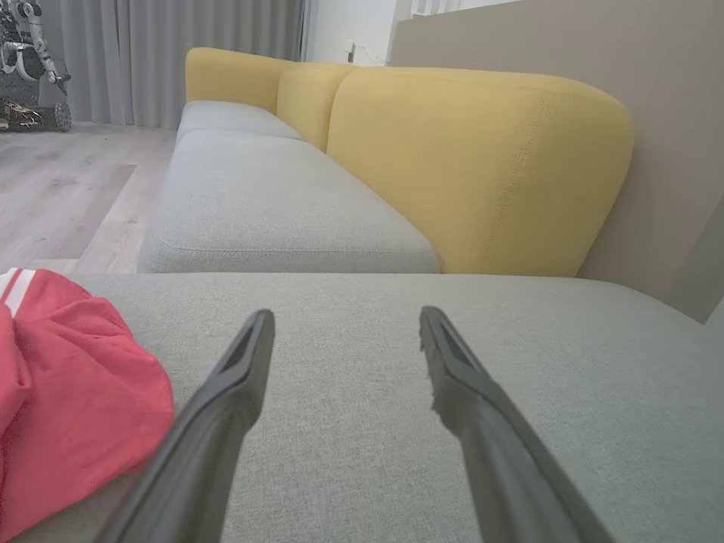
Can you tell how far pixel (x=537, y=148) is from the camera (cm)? 66.0
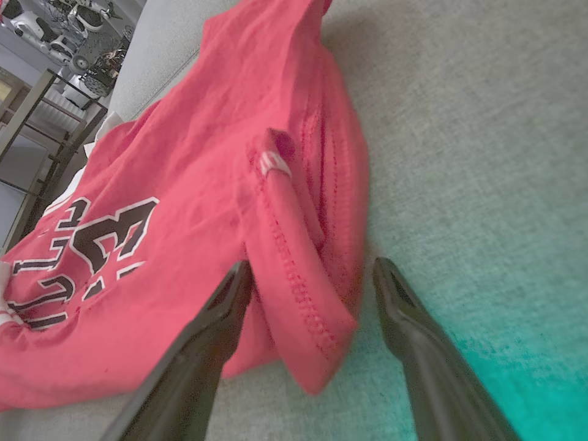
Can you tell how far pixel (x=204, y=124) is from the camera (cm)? 16.8
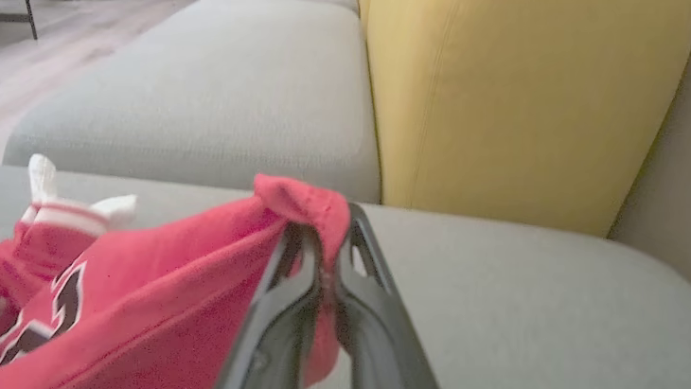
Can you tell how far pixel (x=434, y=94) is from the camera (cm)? 55.9
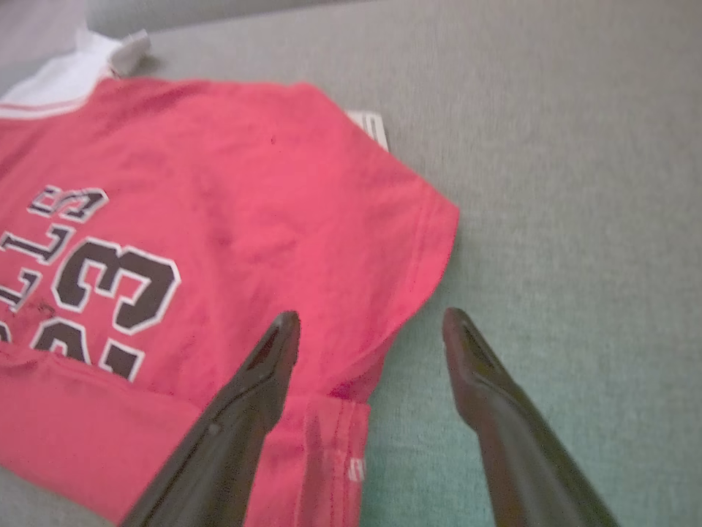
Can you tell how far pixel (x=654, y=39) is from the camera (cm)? 21.0
